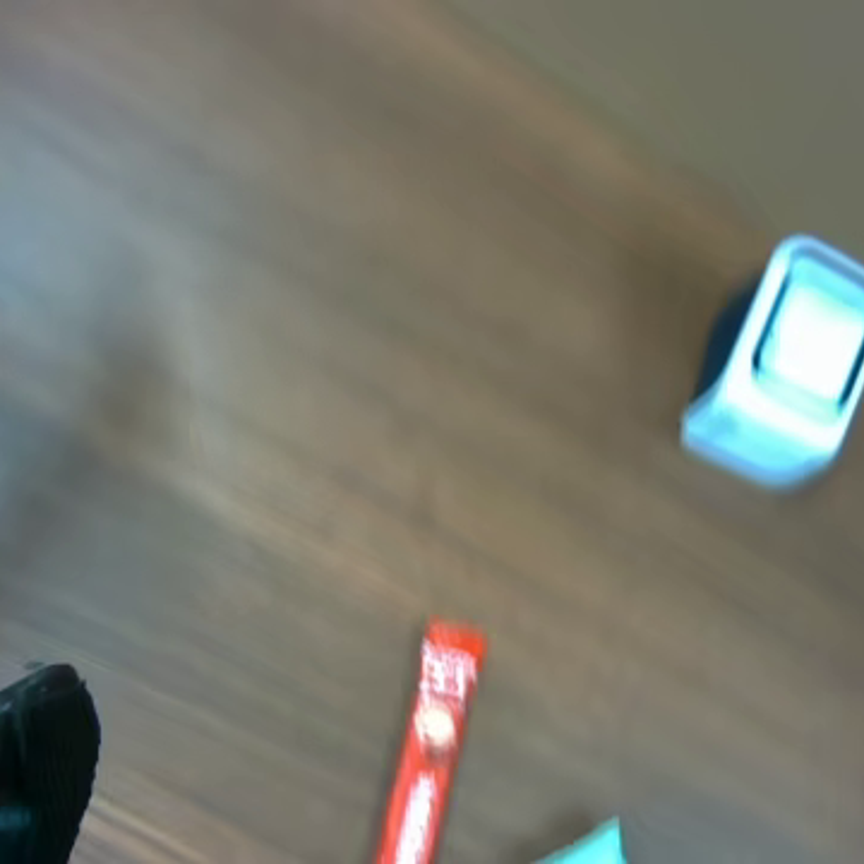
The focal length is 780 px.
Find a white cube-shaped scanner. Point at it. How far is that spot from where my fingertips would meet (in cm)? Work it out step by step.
Where the fingertips would meet: pixel (491, 709), depth ≈ 9.5 cm
White cube-shaped scanner: pixel (798, 334), depth ≈ 48.0 cm
Ahead = object depth - fingertip depth = 48.0 - 9.5 = 38.5 cm
Right of the fingertips ≈ 18.6 cm
Down from the fingertips ≈ -9.5 cm
Distance = √(ahead² + right² + down²) = √(38.5² + 18.6² + (-9.5)²) = 43.8 cm
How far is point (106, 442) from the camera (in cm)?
40.1
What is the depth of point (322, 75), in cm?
52.0
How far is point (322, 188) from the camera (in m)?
0.493
